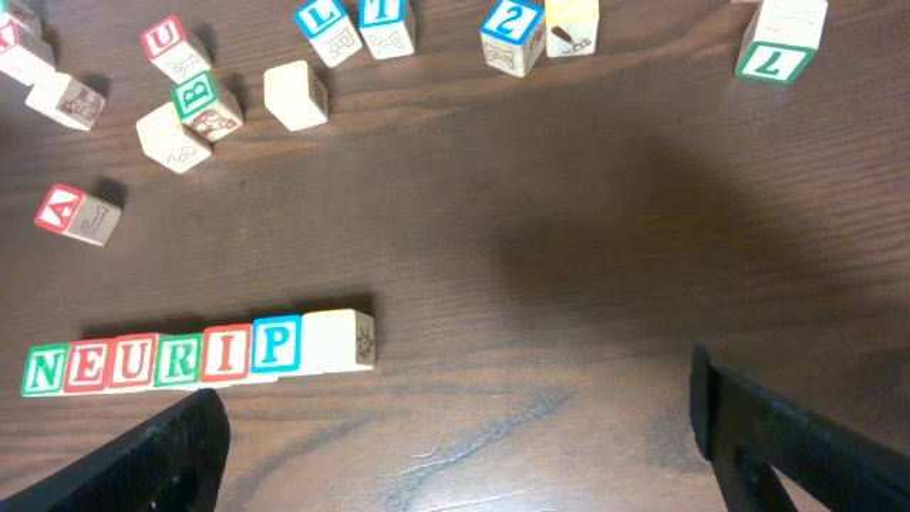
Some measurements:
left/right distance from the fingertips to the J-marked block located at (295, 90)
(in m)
Left 0.099 m
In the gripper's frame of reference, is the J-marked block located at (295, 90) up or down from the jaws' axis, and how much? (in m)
Up 0.045 m
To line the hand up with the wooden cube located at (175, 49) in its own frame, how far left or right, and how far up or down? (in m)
Left 0.196 m; up 0.069 m
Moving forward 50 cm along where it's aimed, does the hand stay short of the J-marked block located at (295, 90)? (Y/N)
N
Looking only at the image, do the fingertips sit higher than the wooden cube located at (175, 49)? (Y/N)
N
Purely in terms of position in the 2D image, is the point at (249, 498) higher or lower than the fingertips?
Lower
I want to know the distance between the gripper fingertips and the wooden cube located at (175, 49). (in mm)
350 mm
